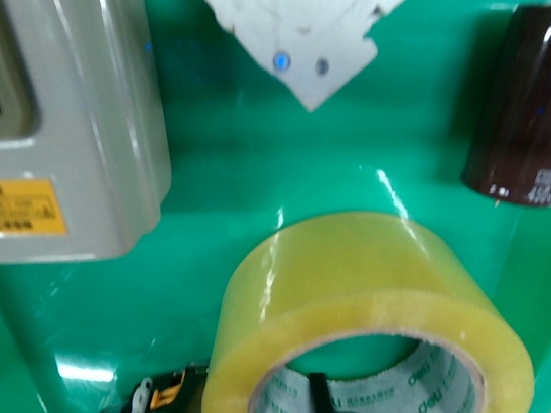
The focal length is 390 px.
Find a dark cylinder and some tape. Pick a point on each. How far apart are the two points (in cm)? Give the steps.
Dark cylinder: pixel (540, 111), depth: about 10.4 cm
Tape: pixel (359, 277), depth: about 11.3 cm
Gap in the image plane: about 6.6 cm
Depth gap = 11.3 - 10.4 = 0.9 cm
Distance = sqrt(gap in the image plane^2 + depth gap^2) = sqrt(6.6^2 + 0.9^2) = 6.7 cm
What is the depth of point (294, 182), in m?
0.142
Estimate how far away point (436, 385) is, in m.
0.163
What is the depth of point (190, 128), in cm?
13.1
